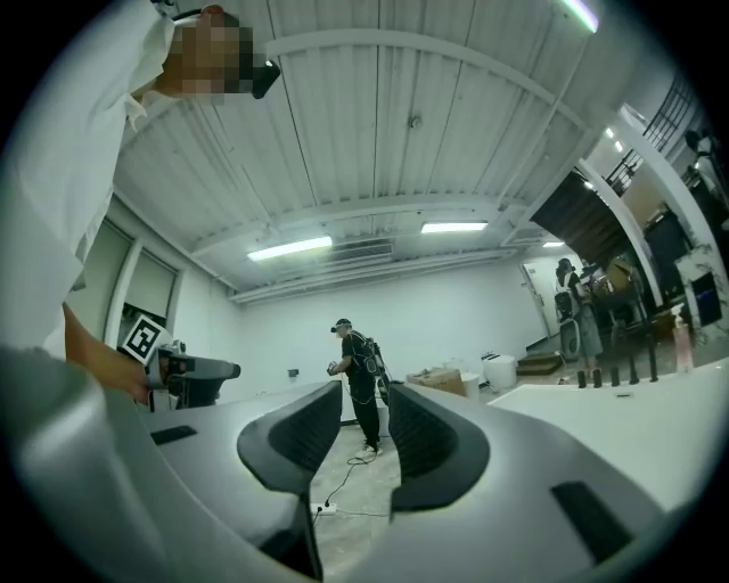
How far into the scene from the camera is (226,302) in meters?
2.754

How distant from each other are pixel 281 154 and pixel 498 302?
446.3 centimetres

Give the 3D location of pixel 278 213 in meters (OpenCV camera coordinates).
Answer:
(-1.091, -1.030, 1.938)

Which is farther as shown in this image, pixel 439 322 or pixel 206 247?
pixel 439 322

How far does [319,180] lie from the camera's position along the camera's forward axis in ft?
5.458

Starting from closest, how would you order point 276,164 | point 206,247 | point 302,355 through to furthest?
point 276,164, point 206,247, point 302,355

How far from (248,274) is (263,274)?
0.931 ft

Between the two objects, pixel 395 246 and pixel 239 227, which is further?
pixel 395 246

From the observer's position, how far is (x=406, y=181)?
1858 mm

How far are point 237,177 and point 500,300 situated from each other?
491.9 centimetres

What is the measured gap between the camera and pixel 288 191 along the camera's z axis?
1700 millimetres

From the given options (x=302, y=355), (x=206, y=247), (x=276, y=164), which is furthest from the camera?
(x=302, y=355)

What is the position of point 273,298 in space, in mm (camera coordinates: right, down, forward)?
(-1832, 83, 3253)

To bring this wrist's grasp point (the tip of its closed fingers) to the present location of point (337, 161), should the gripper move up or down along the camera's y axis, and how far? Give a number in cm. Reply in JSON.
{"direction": "up", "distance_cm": 142.1}

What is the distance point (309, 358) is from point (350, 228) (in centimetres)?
229.7

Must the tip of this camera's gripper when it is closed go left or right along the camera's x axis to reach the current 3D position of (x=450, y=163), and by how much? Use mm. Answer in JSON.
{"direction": "right", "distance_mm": 1027}

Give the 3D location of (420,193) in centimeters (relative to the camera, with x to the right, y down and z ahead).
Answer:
(74.5, -135.6, 204.6)

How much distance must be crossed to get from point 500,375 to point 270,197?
4230mm

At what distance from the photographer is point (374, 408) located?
1.720 meters

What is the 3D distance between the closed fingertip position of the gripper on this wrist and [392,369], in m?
3.041

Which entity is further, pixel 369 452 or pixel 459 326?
pixel 459 326

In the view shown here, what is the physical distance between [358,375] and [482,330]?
8.985ft

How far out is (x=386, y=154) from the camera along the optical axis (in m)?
1.502

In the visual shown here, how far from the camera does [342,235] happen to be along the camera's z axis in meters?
2.550

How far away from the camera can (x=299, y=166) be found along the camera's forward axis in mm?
1462

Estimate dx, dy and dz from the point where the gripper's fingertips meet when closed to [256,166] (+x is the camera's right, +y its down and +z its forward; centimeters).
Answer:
(-106.6, -132.8, 121.3)

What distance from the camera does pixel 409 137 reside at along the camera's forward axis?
1342 millimetres
